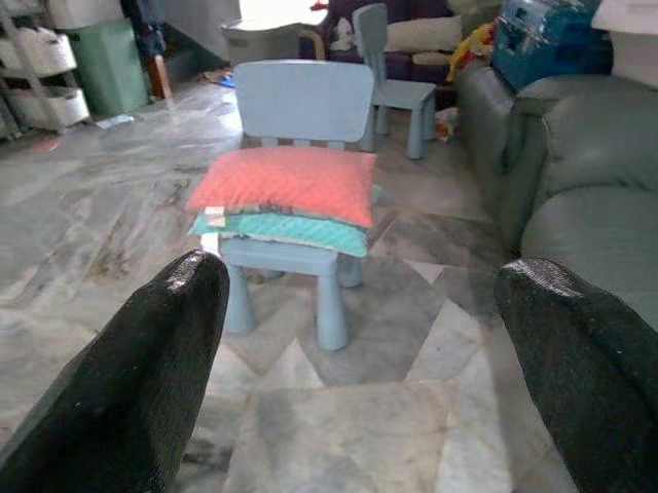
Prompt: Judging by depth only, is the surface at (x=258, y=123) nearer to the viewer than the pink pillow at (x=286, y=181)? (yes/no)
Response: no

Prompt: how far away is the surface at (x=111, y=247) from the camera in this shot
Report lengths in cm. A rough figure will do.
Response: 159

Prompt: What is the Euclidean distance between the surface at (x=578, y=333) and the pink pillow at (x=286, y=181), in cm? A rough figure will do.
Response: 92

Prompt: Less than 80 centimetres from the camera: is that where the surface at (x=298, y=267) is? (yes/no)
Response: no

